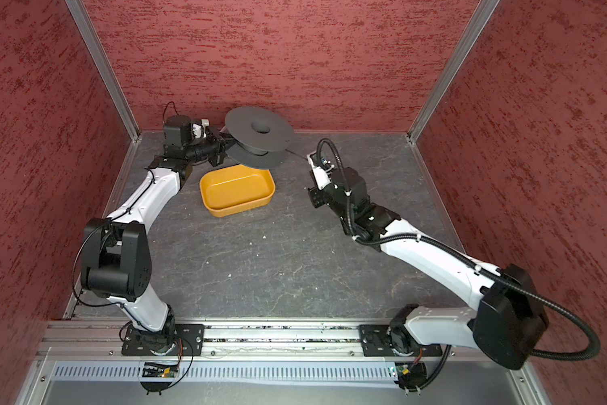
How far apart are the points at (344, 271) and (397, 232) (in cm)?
39.0
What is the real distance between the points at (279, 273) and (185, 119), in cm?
52.8
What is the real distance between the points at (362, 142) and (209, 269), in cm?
78.4
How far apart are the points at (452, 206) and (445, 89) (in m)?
0.423
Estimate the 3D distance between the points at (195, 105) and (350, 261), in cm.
80.3
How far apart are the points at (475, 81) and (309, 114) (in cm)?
55.5
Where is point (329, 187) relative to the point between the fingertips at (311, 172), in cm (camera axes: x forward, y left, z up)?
-11.5, -2.3, -3.4
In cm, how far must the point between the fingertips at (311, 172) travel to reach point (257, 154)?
16.0
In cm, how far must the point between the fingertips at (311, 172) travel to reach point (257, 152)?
16.1
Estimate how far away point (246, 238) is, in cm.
94.3
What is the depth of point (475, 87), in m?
0.918
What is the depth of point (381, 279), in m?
0.867
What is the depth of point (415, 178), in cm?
109.6
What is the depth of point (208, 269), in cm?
87.9
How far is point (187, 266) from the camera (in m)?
0.887
